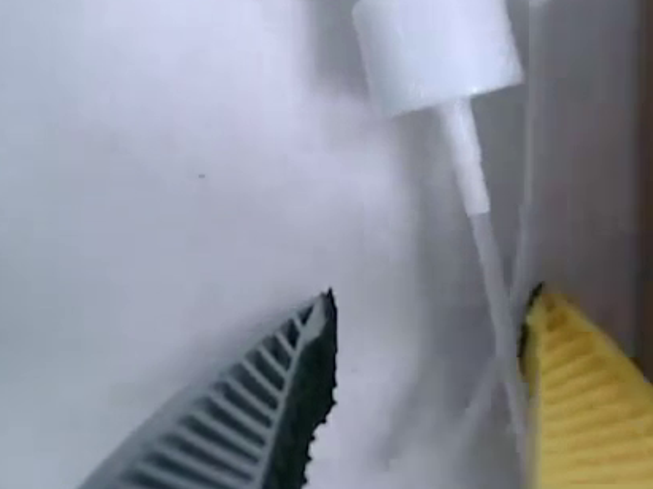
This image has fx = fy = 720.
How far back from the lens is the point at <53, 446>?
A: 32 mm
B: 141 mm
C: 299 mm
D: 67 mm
B
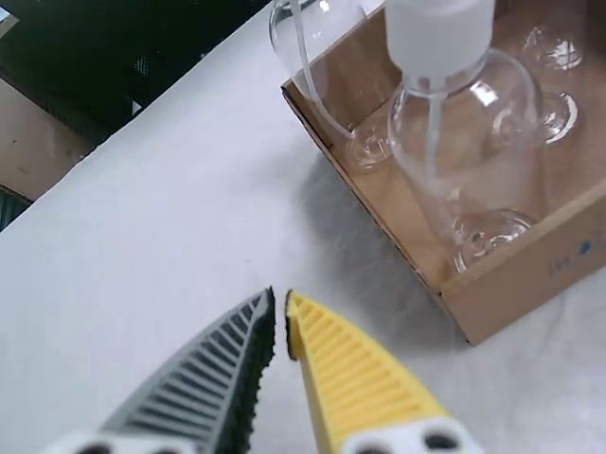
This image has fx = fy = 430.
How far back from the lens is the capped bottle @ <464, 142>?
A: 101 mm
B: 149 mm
A
